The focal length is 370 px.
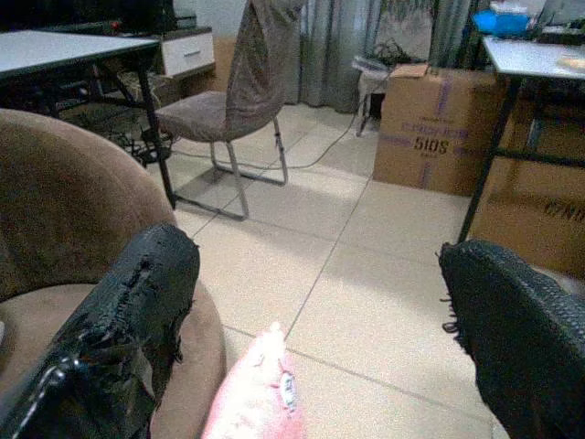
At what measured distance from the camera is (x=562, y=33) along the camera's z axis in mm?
1281

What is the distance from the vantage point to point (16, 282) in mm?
738

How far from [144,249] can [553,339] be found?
0.077 meters

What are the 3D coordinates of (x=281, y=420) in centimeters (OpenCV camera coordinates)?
(-1.5, 32.9, 59.6)

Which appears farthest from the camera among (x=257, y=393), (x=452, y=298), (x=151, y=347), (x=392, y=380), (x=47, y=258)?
(x=392, y=380)

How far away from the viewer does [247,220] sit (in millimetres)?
1576

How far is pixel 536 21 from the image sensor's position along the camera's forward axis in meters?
1.505

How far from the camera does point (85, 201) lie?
27.42 inches

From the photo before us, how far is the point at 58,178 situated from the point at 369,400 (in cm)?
85.9

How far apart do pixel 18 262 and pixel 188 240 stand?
806 millimetres

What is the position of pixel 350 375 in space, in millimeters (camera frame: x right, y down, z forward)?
(157, 427, 989)

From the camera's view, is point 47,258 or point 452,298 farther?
point 47,258

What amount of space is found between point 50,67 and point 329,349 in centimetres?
108.8

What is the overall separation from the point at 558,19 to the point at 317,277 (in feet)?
4.329

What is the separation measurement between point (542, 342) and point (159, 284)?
0.071m

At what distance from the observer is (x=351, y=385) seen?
3.168 ft

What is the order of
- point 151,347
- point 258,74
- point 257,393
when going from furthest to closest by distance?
point 258,74, point 257,393, point 151,347

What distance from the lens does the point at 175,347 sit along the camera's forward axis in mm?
81

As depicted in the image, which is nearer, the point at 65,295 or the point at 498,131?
the point at 65,295

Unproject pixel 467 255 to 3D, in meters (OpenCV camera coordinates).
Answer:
(0.040, 0.009, 0.085)

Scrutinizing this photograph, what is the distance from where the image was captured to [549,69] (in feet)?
3.139

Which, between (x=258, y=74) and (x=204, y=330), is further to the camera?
(x=258, y=74)

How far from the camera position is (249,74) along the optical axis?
1295mm
